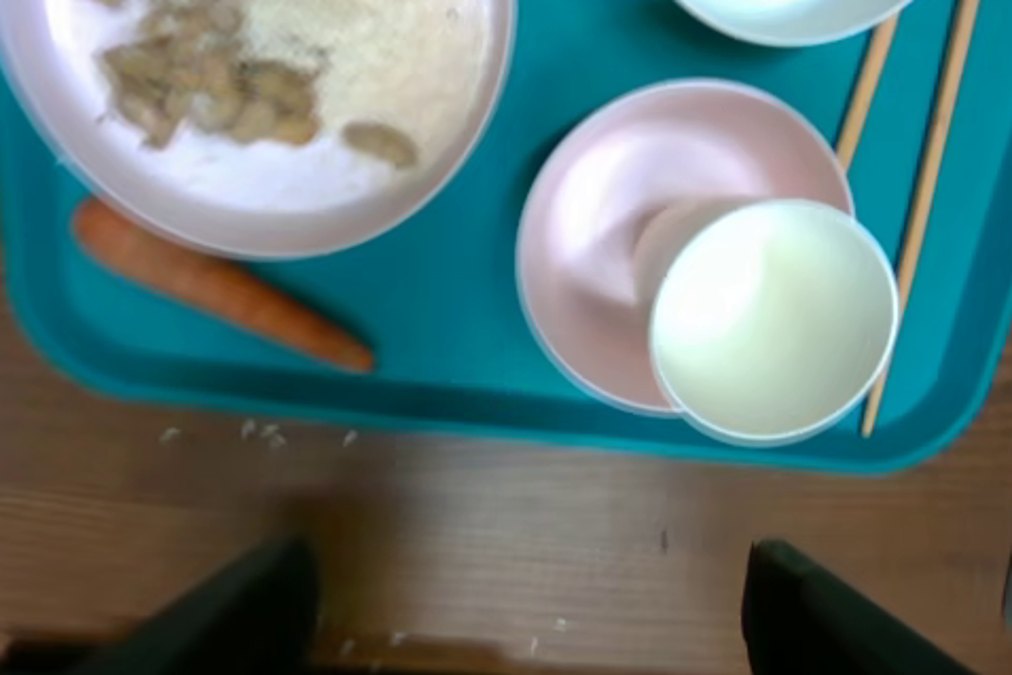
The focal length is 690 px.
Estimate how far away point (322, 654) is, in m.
0.347
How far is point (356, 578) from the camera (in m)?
0.335
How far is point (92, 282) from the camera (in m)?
0.287
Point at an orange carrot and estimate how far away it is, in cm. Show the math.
Position in the image: (181, 274)
Opposite edges: (72, 220), (373, 361)
Size in the image = √((373 - 72)² + (361 - 220)²) = 332 px
Real size ≈ 12.4 cm
Depth = focal length × real size / size in the image = 690 × 12.4 / 332 = 25.8 cm
